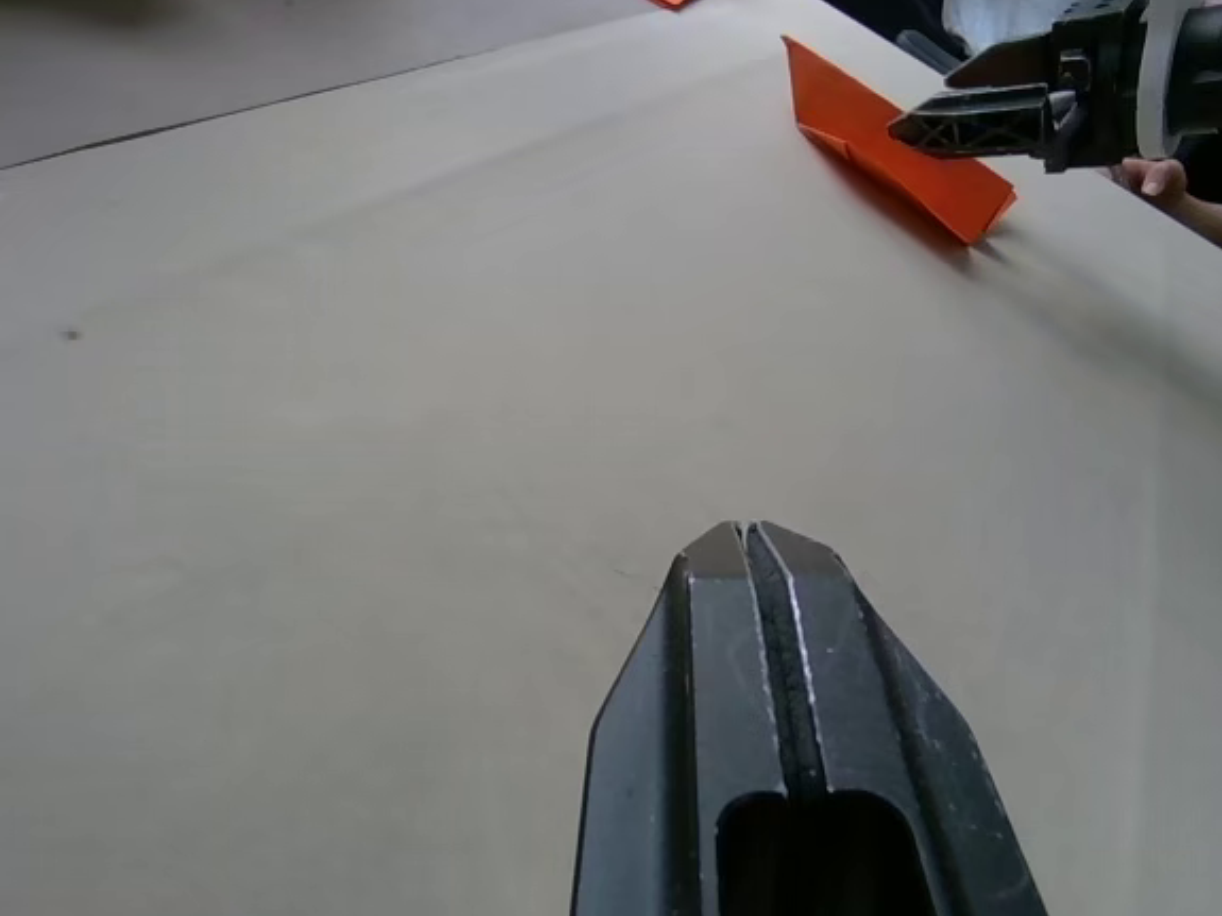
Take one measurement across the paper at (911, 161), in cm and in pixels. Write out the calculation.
True span ≈ 13.3 cm
Edges: (790, 80), (997, 219)
Span in the image = √((997 − 790)² + (219 − 80)²) = 249 px
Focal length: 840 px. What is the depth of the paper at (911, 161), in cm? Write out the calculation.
Depth = focal length × true span ÷ span in the image = 840 × 13.3 ÷ 249 = 44.9 cm
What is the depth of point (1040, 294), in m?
0.422
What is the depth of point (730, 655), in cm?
6.9
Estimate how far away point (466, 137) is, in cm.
31.6
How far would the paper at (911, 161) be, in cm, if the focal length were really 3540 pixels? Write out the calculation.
Depth = focal length × true span ÷ span in the image = 3540 × 13.3 ÷ 249 = 189.1 cm
